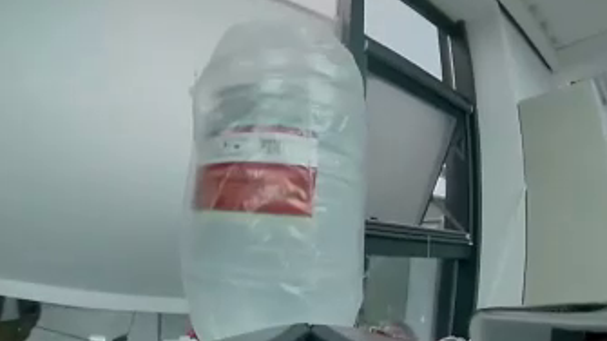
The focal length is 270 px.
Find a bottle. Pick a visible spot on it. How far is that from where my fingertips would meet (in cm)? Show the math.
Where the fingertips would meet: at (328, 316), depth ≈ 11.0 cm
Bottle: at (272, 238), depth ≈ 28.4 cm
Forward = object depth - fingertip depth = 28.4 - 11.0 = 17.4 cm
Right of the fingertips ≈ -4.7 cm
Down from the fingertips ≈ -0.3 cm
Distance = sqrt(forward^2 + right^2 + down^2) = sqrt(17.4^2 + (-4.7)^2 + (-0.3)^2) = 18.0 cm
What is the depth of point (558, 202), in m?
1.025
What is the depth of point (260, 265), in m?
0.280
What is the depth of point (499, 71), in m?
1.357
